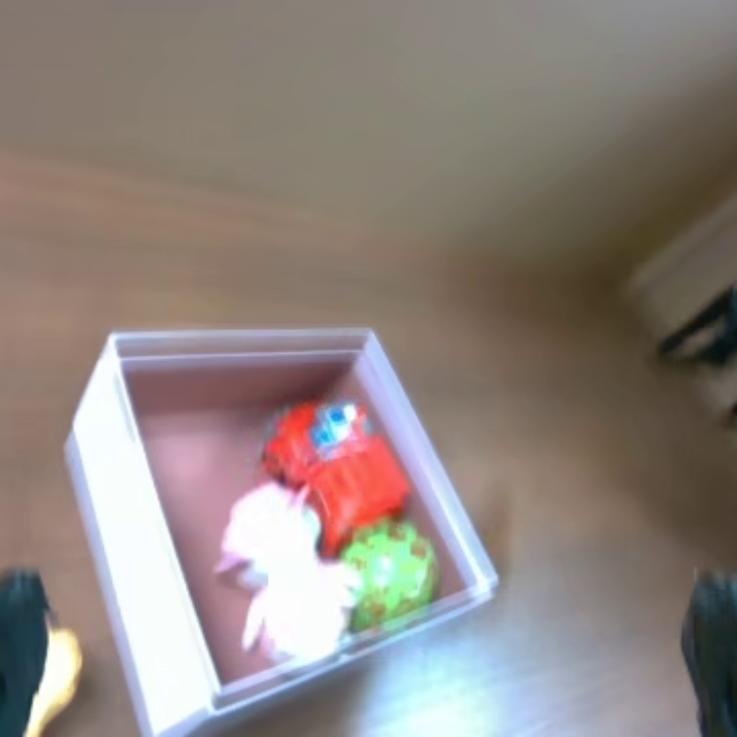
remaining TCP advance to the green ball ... 9.3 inches.
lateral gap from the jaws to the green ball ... 0.5 inches to the right.
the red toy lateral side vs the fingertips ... Left.
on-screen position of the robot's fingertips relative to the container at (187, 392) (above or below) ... Below.
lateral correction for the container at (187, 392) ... Left.
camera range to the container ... 17.0 inches.
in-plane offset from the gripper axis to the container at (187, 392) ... 4.7 inches to the left, 5.2 inches down.
